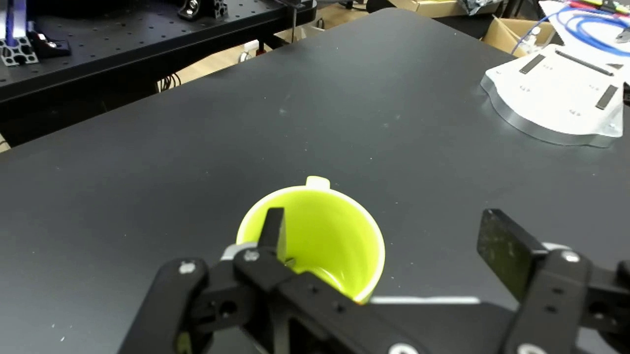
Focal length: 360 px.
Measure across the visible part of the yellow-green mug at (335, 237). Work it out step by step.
True size: about 8.3 cm
Opposite edges: (259, 200), (384, 261)
Size in the image = sqrt((384 - 259)^2 + (261 - 200)^2) = 139 px
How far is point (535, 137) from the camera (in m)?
0.469
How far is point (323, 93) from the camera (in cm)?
48.2
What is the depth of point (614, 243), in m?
0.363
